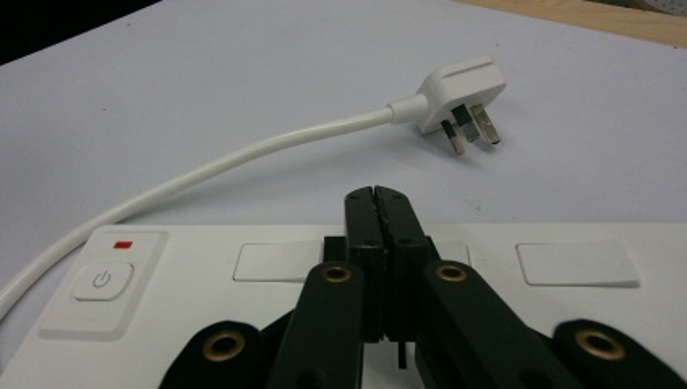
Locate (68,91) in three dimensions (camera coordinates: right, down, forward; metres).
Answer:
(-0.200, -0.075, 0.255)

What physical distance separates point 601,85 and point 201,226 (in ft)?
0.708

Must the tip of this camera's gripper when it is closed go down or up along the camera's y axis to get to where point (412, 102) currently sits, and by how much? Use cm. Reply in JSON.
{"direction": "up", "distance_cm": 4.8}

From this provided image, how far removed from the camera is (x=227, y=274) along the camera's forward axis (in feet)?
0.366

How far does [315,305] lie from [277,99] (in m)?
0.178

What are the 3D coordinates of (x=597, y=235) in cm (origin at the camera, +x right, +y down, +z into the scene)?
(7.7, 1.3, 10.6)

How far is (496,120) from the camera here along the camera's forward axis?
7.16 inches

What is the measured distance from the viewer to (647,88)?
18.6cm

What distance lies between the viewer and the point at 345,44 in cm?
25.3

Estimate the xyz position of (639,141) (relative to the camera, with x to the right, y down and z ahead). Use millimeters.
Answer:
(137, -24, 162)

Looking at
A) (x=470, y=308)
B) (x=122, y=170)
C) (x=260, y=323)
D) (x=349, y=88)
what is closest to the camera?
(x=470, y=308)

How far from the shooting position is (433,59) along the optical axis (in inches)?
8.95

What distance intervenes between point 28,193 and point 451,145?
224 millimetres

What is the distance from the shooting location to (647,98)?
0.593 ft

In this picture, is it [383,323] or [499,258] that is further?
[499,258]

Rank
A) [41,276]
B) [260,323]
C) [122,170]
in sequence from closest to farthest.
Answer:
[260,323] < [41,276] < [122,170]

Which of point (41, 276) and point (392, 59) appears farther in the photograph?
point (392, 59)

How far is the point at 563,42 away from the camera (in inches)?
8.77

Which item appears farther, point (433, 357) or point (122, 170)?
point (122, 170)

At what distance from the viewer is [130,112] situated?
22.7 cm

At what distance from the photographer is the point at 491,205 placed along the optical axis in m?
0.148

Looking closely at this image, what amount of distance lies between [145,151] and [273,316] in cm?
14.9

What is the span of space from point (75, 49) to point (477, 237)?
1.190 feet

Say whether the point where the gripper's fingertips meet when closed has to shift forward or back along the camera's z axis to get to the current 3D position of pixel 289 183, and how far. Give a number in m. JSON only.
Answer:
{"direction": "forward", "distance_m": 0.057}

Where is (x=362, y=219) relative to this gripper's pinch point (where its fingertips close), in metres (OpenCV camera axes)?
(-0.004, 0.000, -0.025)

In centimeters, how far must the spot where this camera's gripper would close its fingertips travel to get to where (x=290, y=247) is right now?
2.8
